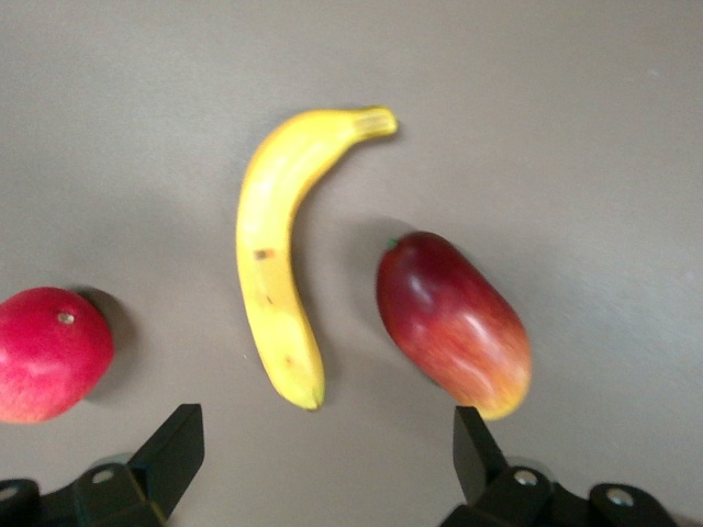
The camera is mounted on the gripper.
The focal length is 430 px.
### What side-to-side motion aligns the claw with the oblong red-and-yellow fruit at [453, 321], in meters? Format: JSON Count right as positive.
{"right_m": 0.062}

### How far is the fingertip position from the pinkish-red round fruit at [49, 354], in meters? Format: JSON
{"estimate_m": 0.175}

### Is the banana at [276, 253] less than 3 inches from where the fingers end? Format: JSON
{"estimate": false}

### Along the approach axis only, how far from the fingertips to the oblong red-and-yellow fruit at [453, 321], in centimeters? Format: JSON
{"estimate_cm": 6.4}

